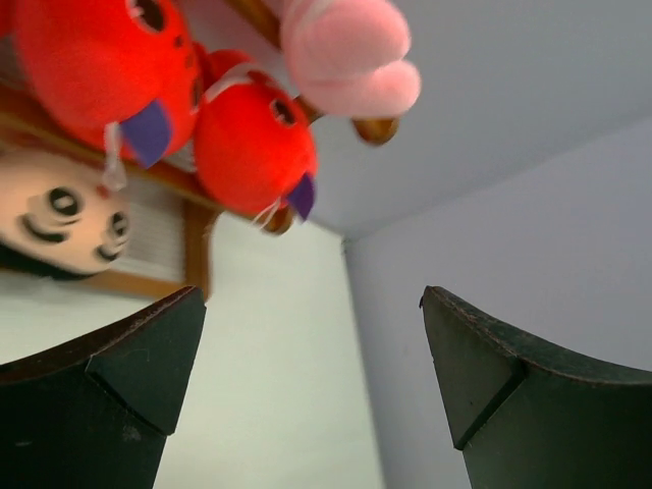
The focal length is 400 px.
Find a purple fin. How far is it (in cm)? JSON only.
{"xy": [148, 129], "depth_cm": 22.6}
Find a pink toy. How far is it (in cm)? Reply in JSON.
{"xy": [344, 46], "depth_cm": 21.0}
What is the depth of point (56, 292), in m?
0.36
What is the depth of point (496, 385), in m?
0.09
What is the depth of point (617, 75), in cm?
54.0
